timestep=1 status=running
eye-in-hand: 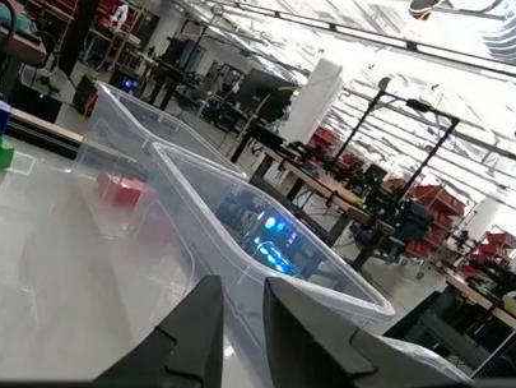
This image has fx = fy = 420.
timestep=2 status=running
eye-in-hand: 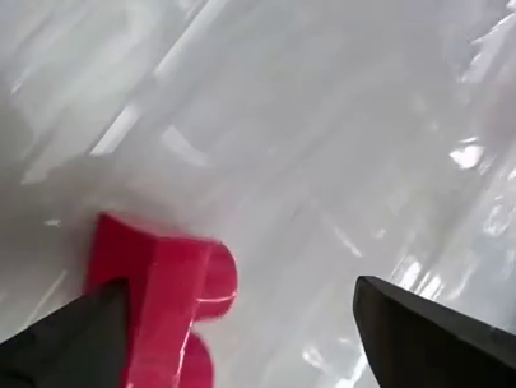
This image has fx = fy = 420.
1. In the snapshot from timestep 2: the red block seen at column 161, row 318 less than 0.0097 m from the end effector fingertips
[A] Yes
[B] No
B
